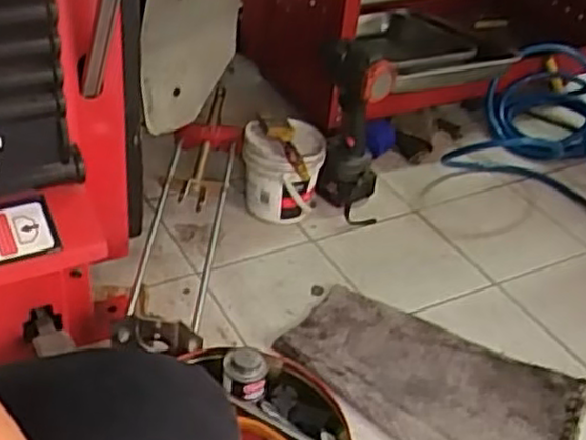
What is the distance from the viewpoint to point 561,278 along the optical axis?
121.4cm

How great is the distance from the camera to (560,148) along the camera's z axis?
1.458 m

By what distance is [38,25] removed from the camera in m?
0.697

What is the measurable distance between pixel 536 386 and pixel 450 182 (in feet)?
1.551

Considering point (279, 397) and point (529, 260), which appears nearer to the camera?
point (279, 397)

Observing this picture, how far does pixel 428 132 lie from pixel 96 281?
74.0 cm

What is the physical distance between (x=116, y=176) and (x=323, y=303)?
462mm

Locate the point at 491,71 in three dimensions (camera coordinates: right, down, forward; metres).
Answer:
(0.358, -0.268, 1.452)

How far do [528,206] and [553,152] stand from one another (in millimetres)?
157

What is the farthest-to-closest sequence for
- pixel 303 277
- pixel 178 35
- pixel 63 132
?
pixel 303 277 > pixel 178 35 > pixel 63 132

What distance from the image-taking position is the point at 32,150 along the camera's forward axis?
764mm

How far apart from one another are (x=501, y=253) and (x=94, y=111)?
679mm

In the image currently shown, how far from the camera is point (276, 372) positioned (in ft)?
3.049

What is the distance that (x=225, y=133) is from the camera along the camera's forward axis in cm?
119.3

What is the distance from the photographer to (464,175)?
55.42 inches

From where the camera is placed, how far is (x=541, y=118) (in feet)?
5.329

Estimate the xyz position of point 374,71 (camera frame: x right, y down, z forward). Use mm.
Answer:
(116, -215, 1149)

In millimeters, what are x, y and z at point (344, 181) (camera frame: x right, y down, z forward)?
(81, -61, 1253)

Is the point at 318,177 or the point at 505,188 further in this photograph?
the point at 505,188

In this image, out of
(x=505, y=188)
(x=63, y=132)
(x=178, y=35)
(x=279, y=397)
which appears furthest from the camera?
(x=505, y=188)

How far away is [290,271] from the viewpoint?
1152mm

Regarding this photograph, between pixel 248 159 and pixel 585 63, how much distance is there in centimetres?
81.4

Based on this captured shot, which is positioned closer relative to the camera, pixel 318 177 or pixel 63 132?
pixel 63 132
